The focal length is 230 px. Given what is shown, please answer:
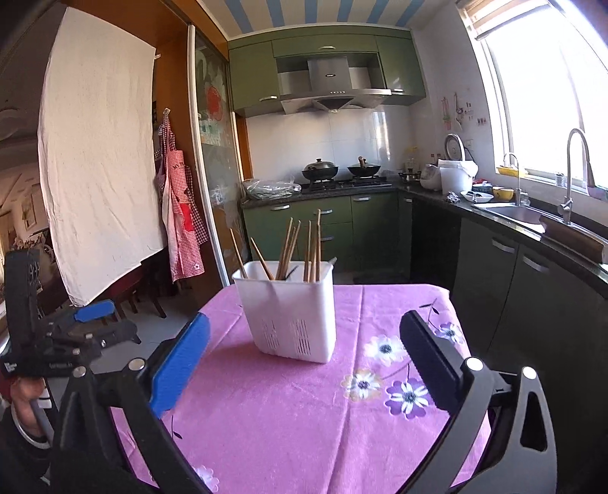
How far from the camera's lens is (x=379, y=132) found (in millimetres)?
2097

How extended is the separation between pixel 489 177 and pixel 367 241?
3.752 feet

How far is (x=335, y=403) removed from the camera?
0.273m

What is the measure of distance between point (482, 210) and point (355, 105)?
1691 mm

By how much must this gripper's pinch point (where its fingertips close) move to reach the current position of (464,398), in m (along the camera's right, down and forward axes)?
(0.048, 0.009, -0.082)

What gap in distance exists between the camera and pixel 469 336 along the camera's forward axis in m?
0.887

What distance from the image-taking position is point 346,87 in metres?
1.685

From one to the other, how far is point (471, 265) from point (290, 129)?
1.986 m

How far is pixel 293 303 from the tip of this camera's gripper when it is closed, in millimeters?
190

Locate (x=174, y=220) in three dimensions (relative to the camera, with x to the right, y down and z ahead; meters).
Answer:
(-0.749, -0.182, 1.231)

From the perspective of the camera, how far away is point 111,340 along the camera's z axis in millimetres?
139

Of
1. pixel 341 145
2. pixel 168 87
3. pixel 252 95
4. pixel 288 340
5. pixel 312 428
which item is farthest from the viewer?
pixel 341 145

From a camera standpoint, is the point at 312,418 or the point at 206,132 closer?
the point at 312,418

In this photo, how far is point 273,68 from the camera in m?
1.575

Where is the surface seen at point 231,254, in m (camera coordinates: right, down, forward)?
(-0.498, 0.021, 1.601)

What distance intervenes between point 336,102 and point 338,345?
204.8 cm

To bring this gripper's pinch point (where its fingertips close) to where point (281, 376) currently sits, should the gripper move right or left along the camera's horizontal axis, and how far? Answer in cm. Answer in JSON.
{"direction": "left", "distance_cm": 3.5}

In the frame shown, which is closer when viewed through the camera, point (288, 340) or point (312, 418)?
point (312, 418)

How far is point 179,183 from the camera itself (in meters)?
1.205

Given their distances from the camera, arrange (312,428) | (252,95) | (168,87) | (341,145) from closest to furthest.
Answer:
(312,428) < (168,87) < (252,95) < (341,145)

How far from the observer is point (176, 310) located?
187.3 centimetres

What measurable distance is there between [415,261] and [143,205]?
182.9 cm

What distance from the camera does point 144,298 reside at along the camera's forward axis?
211.2cm

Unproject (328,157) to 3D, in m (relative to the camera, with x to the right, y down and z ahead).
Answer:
(0.267, -0.926, 2.184)

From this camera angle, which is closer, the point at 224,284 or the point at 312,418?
the point at 312,418

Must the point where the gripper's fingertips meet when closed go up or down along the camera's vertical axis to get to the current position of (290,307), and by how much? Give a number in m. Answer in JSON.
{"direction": "down", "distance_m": 0.042}

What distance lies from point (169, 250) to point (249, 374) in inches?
45.51
